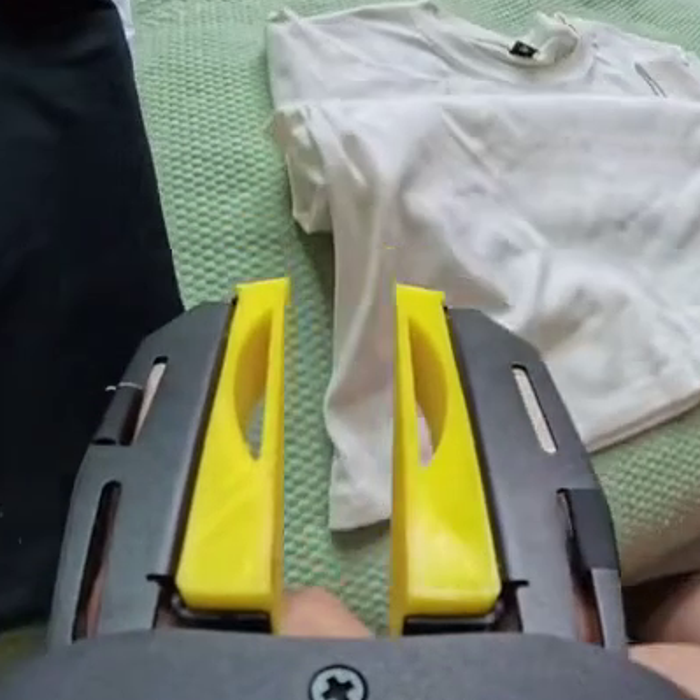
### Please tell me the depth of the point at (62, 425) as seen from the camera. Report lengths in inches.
8.4

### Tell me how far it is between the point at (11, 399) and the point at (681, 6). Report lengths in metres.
0.874

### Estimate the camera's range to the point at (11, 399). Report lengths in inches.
8.1

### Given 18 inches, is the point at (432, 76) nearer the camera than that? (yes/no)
yes

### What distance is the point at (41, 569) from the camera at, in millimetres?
195

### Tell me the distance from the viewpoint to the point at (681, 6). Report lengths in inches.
19.7

